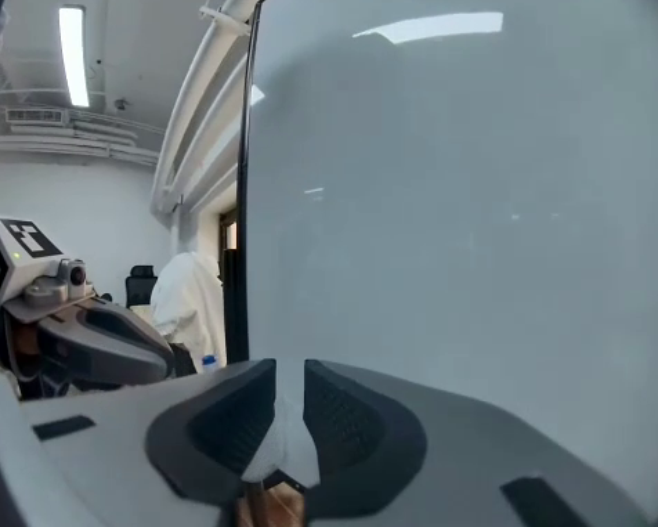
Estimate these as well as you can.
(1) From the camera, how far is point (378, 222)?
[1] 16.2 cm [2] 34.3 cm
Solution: 1
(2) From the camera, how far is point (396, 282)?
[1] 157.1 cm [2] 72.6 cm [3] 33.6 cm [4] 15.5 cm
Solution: 4
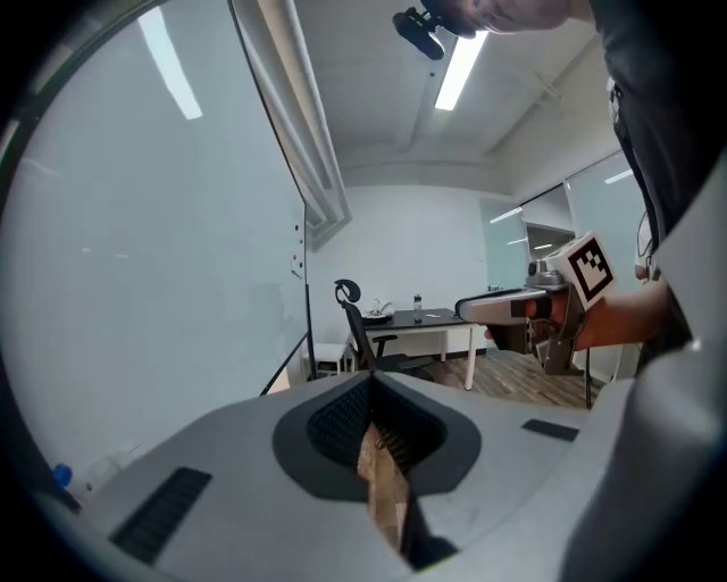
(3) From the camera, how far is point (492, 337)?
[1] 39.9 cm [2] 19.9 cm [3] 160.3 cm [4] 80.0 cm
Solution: 2
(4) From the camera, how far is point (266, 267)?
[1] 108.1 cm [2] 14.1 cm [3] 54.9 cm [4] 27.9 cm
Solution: 3
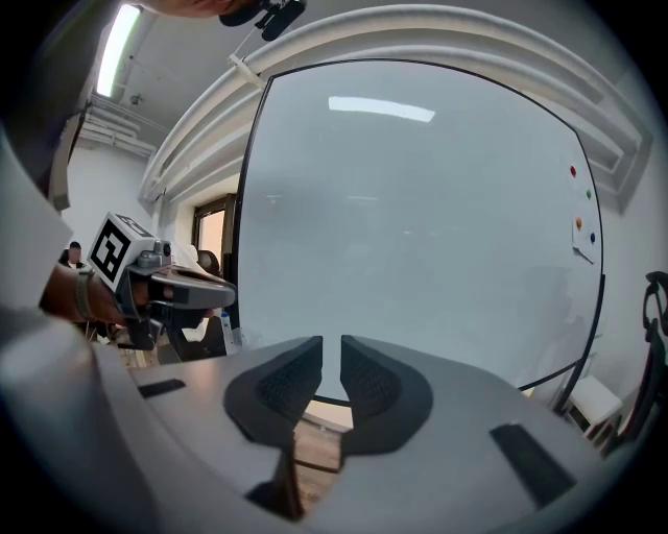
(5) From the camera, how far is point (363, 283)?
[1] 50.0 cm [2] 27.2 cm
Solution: 2
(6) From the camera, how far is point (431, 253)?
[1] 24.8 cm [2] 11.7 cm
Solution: 1
